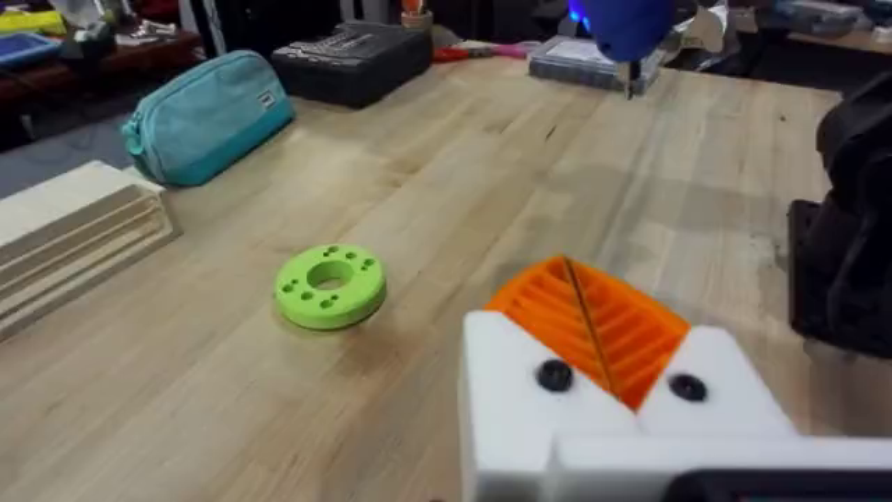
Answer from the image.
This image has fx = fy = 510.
Tell me how wide the bright green disc at <329, 279> is.

The real width of the bright green disc at <329, 279> is roughly 3 inches.

Please identify which of the bright green disc at <329, 279> and the teal pouch at <215, 112> is nearest the camera.

Of the two, the bright green disc at <329, 279> and the teal pouch at <215, 112>, the one nearest the camera is the bright green disc.

Judging from the image, how far is the teal pouch at <215, 112> from the bright green disc at <329, 279>?

A string stretched from the teal pouch at <215, 112> to the bright green disc at <329, 279> would measure 12 inches.

